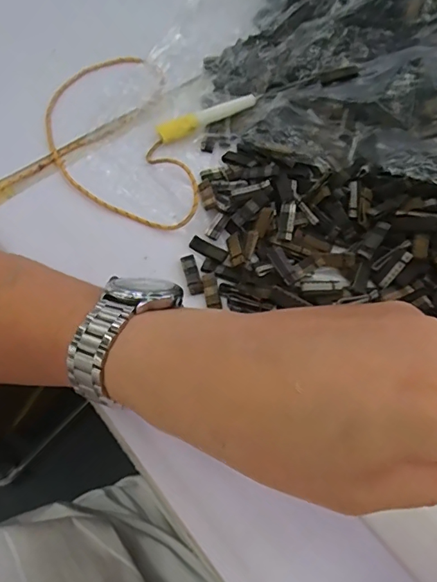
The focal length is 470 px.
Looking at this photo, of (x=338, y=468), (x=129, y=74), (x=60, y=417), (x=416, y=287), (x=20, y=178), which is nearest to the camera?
(x=338, y=468)

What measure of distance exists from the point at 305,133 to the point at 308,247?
10.1 centimetres

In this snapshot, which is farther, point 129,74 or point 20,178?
point 129,74

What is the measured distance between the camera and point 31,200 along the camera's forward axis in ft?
1.135

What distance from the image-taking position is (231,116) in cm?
37.7

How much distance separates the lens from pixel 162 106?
390 mm

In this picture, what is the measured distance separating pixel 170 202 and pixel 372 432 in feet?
0.800

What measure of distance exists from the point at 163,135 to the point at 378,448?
11.51 inches

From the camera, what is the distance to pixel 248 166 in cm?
35.3

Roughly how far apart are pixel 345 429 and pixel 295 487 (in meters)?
0.032

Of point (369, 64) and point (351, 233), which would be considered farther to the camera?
point (369, 64)

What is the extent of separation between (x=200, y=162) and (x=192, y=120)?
0.108 feet

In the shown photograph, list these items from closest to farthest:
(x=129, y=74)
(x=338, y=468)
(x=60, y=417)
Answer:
(x=338, y=468)
(x=129, y=74)
(x=60, y=417)

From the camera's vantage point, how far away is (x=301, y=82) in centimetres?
37.7

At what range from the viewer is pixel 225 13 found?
399 millimetres

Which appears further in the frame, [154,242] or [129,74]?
[129,74]

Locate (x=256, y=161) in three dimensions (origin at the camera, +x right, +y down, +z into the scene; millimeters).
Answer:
(29, -98, 355)

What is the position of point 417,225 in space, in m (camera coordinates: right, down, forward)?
(0.130, -0.043, 0.306)

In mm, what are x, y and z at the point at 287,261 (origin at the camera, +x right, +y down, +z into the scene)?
(46, -19, 310)

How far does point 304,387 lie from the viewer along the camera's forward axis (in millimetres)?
163

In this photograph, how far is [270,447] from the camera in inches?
6.47

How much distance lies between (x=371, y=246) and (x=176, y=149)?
16.9 cm

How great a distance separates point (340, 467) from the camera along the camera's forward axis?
0.527 ft
